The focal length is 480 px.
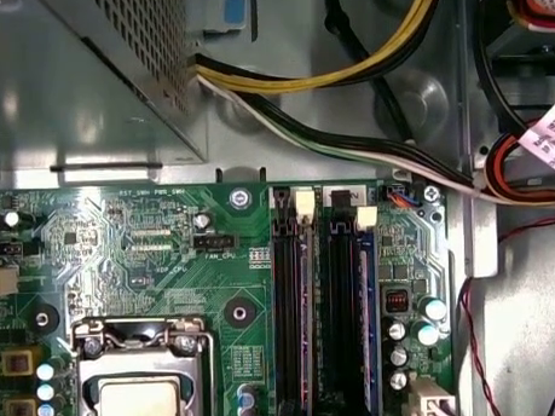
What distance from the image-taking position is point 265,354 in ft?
0.591

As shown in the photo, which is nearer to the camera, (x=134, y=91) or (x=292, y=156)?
(x=134, y=91)

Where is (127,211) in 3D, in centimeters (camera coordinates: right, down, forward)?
(-5.7, 0.1, 18.3)

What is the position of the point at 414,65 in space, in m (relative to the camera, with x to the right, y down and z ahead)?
(0.056, -0.058, 0.198)

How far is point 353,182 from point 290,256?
43mm

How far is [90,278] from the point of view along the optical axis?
0.181 meters

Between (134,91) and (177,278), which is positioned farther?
(177,278)

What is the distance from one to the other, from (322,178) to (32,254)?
116mm

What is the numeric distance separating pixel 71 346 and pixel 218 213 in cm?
7.4

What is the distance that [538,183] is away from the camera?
16.8cm

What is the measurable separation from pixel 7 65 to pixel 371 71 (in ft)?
0.336

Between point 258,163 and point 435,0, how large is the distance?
8.9 cm

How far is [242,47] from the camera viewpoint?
19.8 cm

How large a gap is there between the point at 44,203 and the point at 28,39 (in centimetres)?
13.0

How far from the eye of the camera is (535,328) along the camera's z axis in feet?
0.644

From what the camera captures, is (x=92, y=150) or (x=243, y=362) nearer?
(x=92, y=150)

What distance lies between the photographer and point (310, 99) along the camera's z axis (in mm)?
196

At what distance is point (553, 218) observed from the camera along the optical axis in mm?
195

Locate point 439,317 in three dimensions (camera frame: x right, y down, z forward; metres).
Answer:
(0.060, 0.040, 0.174)

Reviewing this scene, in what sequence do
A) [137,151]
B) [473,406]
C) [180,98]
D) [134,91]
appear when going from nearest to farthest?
[134,91] → [180,98] → [137,151] → [473,406]

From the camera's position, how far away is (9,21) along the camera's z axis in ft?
0.203

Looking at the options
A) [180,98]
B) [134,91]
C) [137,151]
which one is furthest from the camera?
[137,151]

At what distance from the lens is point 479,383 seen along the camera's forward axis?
0.189 metres
